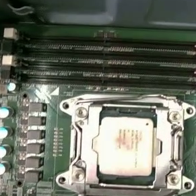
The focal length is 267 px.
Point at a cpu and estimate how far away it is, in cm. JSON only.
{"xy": [126, 147], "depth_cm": 19.4}
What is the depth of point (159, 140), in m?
0.20
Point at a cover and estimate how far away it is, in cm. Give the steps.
Position in the image: (173, 145)
Endpoints: (71, 144), (183, 147)
Size in pixels = √((183 - 71)² + (147 - 144)²) = 112 px
Real size ≈ 8.3 cm
Depth = focal length · real size / size in pixels = 267 · 8.3 / 112 = 19.8 cm
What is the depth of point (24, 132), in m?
0.20
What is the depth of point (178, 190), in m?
0.20
